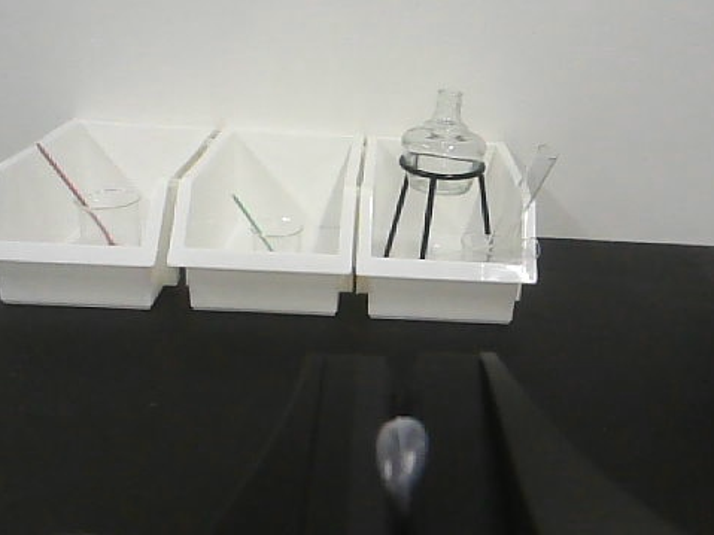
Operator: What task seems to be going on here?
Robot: Sorting or handling lab equipment
Operator: What's the distance from my viewpoint to the surface at (x=212, y=511)?
Robot: 44.5 cm.
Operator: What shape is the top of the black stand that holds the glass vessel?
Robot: A round ring
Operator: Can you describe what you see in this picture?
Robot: Three white bins stand side by side on a dark surface against a pale wall, holding clear cups, a red stick, a green stick and a glass vessel on a black tripod.
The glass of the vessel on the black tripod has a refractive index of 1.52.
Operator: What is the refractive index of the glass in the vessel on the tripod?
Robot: 1.52
